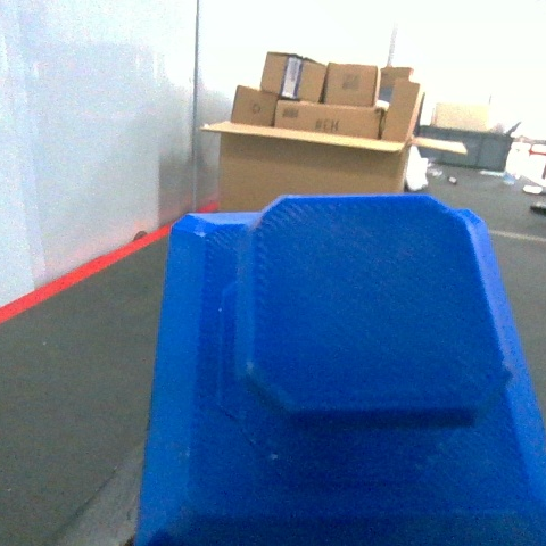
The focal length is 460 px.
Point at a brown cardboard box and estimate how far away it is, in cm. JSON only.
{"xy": [350, 84], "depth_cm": 110.3}
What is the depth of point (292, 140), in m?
1.123
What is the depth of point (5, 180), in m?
0.692
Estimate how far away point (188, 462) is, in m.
0.062
